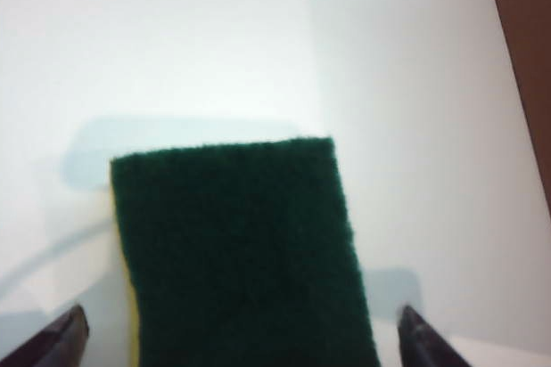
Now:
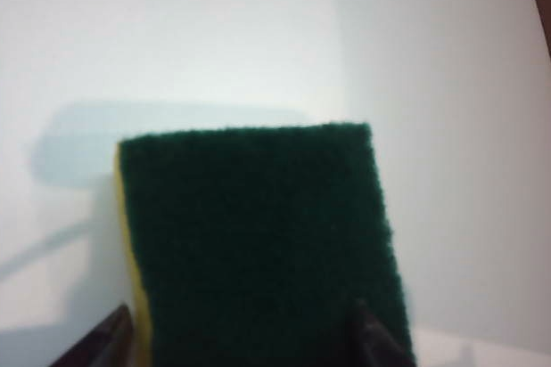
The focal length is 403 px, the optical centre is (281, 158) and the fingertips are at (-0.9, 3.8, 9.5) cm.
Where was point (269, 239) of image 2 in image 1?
[243, 239]
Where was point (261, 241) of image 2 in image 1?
[237, 241]
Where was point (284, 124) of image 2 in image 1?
[255, 140]
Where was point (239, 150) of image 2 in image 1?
[216, 163]
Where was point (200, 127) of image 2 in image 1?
[180, 146]
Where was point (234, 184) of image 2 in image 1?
[213, 193]
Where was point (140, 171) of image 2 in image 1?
[128, 185]
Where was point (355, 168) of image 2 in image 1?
[319, 177]
